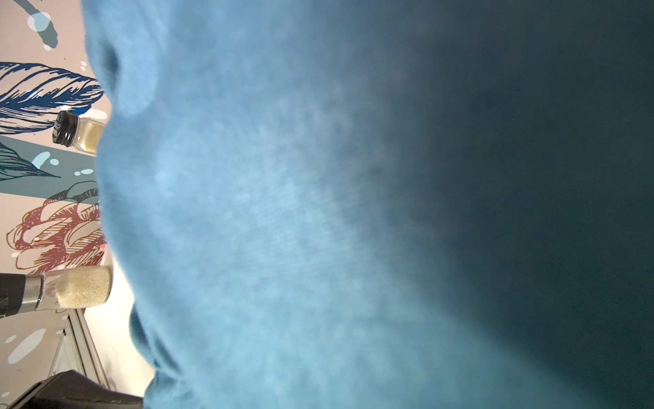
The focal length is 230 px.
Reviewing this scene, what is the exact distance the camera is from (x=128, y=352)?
0.333m

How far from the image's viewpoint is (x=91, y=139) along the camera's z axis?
310 millimetres

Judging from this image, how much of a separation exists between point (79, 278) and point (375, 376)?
0.506 meters

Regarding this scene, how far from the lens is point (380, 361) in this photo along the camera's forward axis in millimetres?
77

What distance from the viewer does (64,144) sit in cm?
30.8

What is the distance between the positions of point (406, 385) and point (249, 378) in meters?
0.044

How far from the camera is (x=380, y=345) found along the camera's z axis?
0.078m

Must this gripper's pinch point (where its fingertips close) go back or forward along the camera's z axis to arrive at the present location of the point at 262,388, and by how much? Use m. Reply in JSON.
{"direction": "back", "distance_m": 0.029}

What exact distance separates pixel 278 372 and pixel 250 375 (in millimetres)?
28

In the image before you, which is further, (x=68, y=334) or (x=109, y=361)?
(x=68, y=334)

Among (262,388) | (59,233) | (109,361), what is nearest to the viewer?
(262,388)

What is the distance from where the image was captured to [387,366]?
6.9cm

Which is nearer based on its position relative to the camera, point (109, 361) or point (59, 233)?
point (109, 361)

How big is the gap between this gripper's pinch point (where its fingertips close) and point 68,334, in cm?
64.5

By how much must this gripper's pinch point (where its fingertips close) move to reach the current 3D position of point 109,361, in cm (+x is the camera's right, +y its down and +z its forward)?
(-33.4, 17.9, 26.0)

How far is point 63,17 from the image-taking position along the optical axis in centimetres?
34.7

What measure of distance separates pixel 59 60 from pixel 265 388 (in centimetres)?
56.8

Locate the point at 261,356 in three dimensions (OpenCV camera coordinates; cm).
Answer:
(-2.0, 4.5, 7.2)

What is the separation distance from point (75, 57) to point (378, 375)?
58.8 cm

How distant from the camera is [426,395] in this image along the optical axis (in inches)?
2.74

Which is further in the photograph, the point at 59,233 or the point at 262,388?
the point at 59,233

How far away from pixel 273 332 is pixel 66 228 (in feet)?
1.895

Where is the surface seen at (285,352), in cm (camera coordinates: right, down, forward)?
(-1.5, 5.4, 8.9)

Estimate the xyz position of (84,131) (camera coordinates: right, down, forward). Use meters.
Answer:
(-0.321, -0.089, 0.305)

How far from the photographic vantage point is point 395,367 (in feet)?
0.225

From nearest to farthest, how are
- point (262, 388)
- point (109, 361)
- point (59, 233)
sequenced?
point (262, 388) < point (109, 361) < point (59, 233)
